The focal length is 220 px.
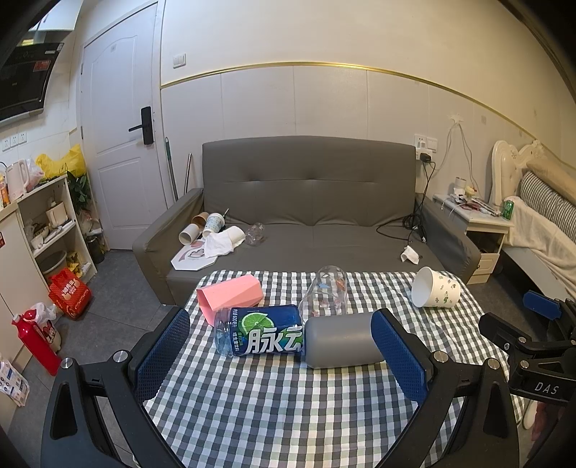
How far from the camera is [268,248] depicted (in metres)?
0.950

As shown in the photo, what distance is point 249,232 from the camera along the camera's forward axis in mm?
988

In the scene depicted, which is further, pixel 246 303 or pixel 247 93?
pixel 247 93

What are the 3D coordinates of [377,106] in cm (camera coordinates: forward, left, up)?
(94.2, -52.9, 76.0)

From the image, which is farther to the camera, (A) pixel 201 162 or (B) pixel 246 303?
(A) pixel 201 162

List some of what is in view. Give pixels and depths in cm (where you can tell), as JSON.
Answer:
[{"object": "blue bottle", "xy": [259, 335], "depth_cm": 25.6}, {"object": "checked tabletop", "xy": [274, 403], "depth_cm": 22.1}, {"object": "clear glass", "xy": [326, 297]}, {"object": "grey cup", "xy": [338, 340], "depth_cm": 23.6}, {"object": "pink cup", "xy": [230, 297], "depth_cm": 32.2}]

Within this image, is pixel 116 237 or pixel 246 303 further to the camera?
pixel 116 237

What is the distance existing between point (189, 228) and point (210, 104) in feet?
2.333

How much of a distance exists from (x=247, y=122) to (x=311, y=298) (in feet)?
3.538

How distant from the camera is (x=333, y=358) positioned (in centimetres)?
23.5

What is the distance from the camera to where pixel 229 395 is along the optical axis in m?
0.229

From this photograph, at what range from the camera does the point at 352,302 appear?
371 mm

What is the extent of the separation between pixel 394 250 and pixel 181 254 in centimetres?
94.2

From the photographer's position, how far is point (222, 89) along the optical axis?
0.971 metres

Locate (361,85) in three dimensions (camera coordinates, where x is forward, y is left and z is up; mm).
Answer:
(896, -437, 861)

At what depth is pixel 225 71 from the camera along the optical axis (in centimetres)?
91.0

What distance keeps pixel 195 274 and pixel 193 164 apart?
29.19 inches

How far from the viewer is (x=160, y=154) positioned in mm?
1180
